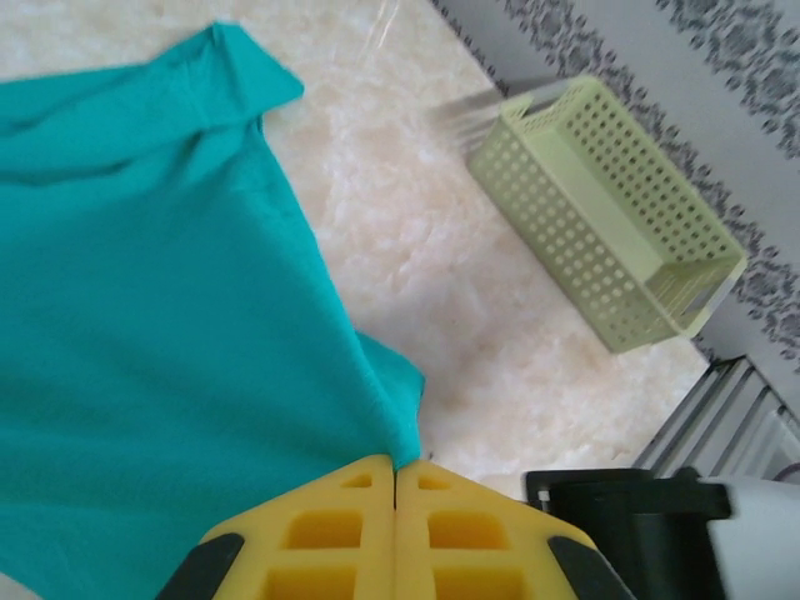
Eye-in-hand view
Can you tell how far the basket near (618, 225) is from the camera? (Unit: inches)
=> Approximately 24.6in.
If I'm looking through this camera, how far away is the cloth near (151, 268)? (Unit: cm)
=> Its depth is about 34.1cm.
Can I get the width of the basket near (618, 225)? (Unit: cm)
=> Around 29.4cm, I'd say.
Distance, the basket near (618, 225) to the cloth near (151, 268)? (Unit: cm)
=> Somewhere around 54.2cm.
